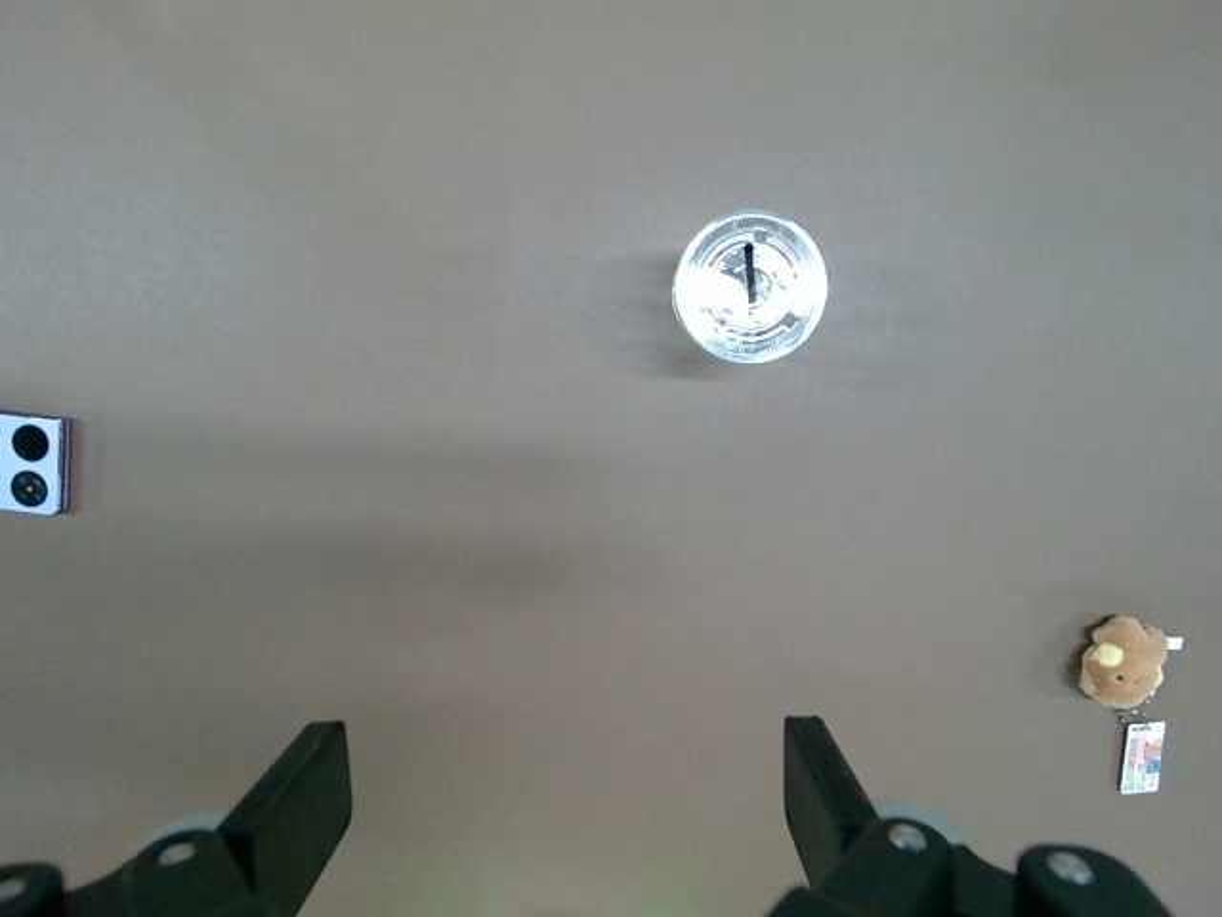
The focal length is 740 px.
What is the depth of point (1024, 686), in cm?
66.0
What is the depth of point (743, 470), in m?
0.637
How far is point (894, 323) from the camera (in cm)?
61.6
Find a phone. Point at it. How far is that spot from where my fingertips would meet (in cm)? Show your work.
Where the fingertips would meet: at (567, 730), depth ≈ 16.4 cm
Phone: at (35, 465), depth ≈ 62.9 cm
Ahead = object depth - fingertip depth = 62.9 - 16.4 = 46.5 cm
Right of the fingertips ≈ -48.8 cm
Down from the fingertips ≈ -5.7 cm
Distance = √(ahead² + right² + down²) = √(46.5² + (-48.8)² + (-5.7)²) = 67.6 cm
